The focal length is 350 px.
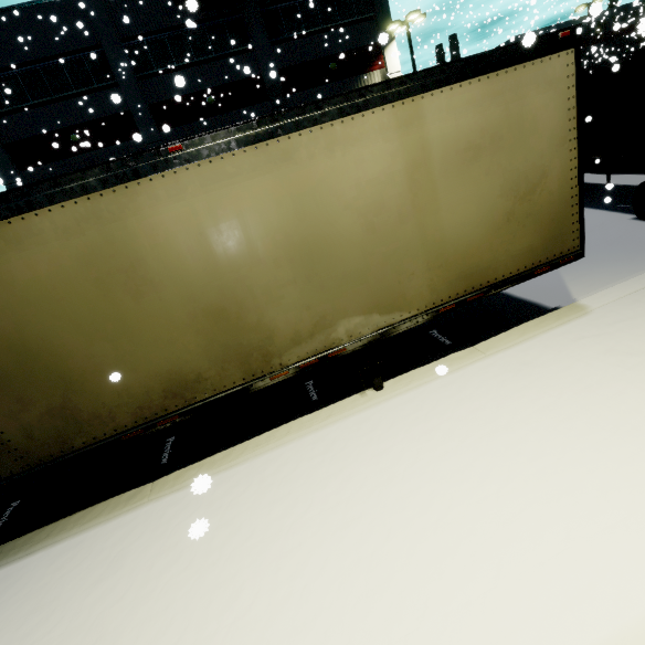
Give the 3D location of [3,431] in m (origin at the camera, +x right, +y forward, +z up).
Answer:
(-3.44, 3.89, -1.17)

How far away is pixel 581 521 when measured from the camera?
9.44 feet

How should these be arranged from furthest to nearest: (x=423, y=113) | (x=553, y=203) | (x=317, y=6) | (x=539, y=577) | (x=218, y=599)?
(x=317, y=6) > (x=553, y=203) > (x=423, y=113) > (x=218, y=599) > (x=539, y=577)

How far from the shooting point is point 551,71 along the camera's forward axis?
406cm

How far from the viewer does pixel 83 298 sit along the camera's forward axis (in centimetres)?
365

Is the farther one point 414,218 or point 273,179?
point 414,218

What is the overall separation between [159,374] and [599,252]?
907 cm

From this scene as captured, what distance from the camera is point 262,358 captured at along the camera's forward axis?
14.3ft

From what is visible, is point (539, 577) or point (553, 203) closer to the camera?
point (539, 577)

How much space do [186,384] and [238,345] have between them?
767mm

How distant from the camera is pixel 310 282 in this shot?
4179 millimetres

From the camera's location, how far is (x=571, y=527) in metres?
2.86

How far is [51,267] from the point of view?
3.49 metres

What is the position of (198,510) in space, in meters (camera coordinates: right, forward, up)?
(-1.45, 4.21, -2.19)

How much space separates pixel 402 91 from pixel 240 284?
2.74m

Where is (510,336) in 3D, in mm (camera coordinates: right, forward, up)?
(2875, 5377, -202)

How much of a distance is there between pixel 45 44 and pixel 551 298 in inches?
1045

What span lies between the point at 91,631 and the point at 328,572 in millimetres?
2255

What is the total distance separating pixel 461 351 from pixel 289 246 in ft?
10.4

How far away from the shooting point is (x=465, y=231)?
4.46m

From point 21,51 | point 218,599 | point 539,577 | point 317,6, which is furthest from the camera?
point 317,6

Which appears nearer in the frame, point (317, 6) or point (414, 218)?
point (414, 218)

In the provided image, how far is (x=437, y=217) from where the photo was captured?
14.1ft
